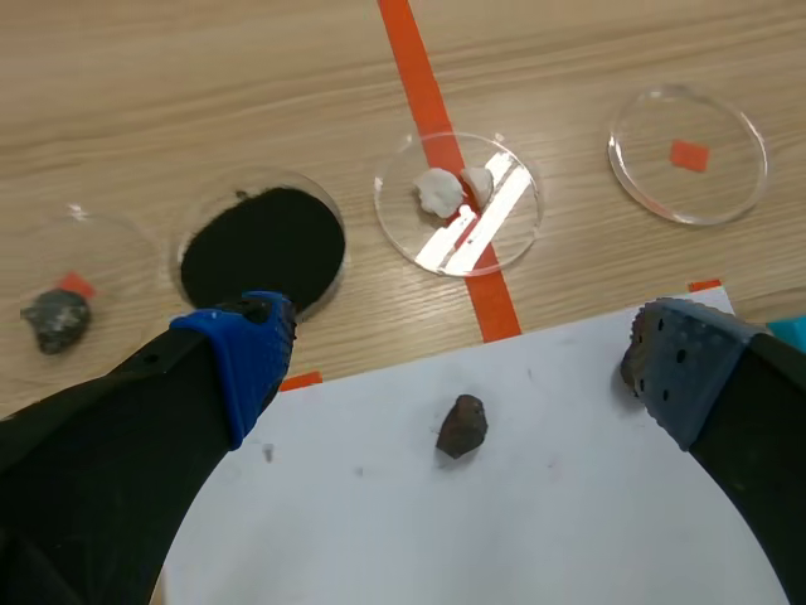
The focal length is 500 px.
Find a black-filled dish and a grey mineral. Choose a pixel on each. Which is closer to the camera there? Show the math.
Black-filled dish: pixel (262, 246), depth ≈ 24.1 cm
Grey mineral: pixel (57, 314), depth ≈ 21.7 cm
Comparison: 21.7 < 24.1
Answer: grey mineral
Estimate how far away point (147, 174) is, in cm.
25.4
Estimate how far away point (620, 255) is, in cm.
25.2
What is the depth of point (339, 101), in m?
0.272
